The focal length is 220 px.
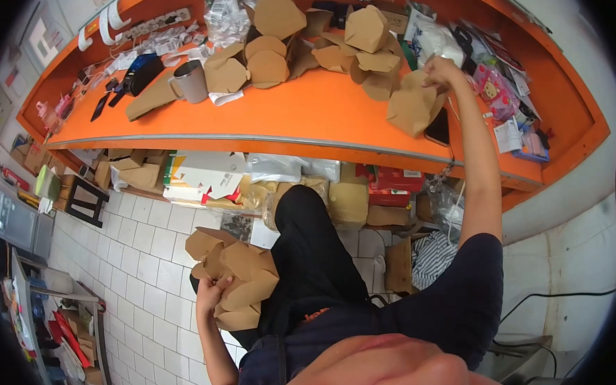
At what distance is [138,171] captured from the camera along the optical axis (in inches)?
39.71

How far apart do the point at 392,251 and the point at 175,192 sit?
4.065 feet

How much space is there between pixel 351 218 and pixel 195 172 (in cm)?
80.4

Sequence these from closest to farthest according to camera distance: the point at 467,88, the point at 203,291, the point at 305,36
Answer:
1. the point at 467,88
2. the point at 203,291
3. the point at 305,36

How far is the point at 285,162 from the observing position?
94.2 cm

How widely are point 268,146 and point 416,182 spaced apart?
2.239ft

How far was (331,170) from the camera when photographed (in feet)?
3.100

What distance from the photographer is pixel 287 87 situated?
1.770 feet

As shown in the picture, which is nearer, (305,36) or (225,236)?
(225,236)

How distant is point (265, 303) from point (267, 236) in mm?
717

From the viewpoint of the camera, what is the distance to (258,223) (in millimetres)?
1241

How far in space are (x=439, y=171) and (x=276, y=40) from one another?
52.7cm

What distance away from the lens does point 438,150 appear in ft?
1.458

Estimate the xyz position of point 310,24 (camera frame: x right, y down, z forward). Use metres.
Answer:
(0.011, -0.661, 0.655)

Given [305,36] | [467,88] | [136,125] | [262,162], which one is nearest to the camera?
[467,88]

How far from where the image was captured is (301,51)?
0.602 meters

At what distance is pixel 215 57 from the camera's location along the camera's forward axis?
1.493 ft

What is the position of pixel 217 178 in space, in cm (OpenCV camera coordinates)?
(-45.3, -6.9, 101.4)

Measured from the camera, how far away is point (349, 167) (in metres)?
1.017

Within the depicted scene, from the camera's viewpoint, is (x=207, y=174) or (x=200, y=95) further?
(x=207, y=174)

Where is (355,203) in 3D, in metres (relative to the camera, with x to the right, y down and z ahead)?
(0.209, 0.050, 0.943)

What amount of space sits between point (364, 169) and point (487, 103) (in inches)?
23.58

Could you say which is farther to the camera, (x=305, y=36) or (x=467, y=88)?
(x=305, y=36)
